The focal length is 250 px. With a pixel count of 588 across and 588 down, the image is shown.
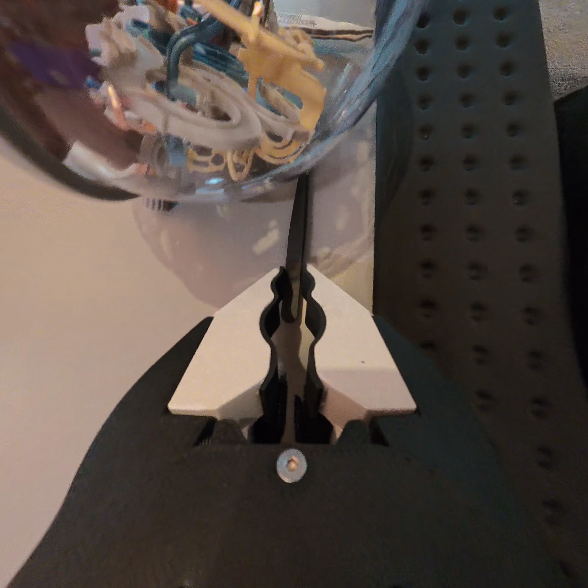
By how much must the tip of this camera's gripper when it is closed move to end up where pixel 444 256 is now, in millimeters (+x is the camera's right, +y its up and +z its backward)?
(82, 5, 16)

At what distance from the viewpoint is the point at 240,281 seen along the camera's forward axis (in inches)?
6.57

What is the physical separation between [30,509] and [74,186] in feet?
0.666

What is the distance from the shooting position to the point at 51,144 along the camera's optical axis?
0.072 m

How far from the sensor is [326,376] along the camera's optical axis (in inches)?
2.81

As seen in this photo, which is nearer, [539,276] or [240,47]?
[240,47]

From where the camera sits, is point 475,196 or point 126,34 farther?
point 475,196

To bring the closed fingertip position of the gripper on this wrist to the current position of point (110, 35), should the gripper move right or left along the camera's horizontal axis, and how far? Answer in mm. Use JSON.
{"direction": "left", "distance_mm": 43}

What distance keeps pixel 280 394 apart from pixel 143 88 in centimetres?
14.6

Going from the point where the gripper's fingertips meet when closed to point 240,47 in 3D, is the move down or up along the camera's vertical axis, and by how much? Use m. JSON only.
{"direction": "up", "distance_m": 0.051}

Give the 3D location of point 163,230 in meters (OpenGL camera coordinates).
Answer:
(-0.095, 0.047, -0.181)

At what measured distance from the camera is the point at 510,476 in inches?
4.46

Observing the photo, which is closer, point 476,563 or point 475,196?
point 476,563

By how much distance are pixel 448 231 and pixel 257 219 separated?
0.390 feet

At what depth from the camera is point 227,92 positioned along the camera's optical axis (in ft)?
0.242

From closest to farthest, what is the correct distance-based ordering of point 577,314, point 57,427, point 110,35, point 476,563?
point 476,563, point 110,35, point 577,314, point 57,427

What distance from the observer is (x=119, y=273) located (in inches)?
7.02

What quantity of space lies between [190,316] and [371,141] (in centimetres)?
17.6

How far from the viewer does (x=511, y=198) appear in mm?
136

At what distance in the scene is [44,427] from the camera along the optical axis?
0.163 m

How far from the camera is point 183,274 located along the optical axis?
17.3cm

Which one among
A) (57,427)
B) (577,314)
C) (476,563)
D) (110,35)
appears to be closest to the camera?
(476,563)

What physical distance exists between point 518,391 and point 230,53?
17.6 cm

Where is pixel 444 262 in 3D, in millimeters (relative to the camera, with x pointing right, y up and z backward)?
(82, 17, -135)

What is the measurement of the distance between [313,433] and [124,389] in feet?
0.411

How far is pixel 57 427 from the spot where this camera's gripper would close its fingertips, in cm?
18.7

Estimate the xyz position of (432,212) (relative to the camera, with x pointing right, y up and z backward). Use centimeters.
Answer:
(7.9, 4.7, -14.1)
